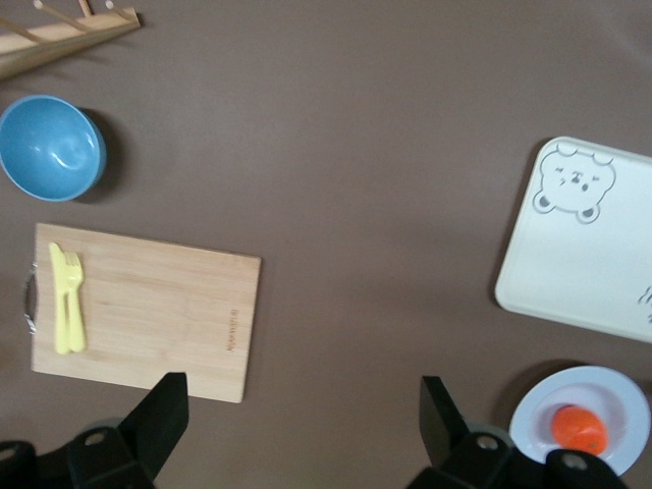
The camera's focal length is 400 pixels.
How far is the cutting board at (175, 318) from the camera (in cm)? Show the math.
Real size ≈ 32.7 cm
Opposite edges: (38, 297), (251, 330)
Size in the image = sqrt((251 - 38)^2 + (330 - 297)^2) = 216 px
Depth = focal length * real size / size in the image = 400 * 32.7 / 216 = 60.6 cm
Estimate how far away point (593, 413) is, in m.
0.618
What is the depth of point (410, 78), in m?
0.556
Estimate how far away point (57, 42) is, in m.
0.513
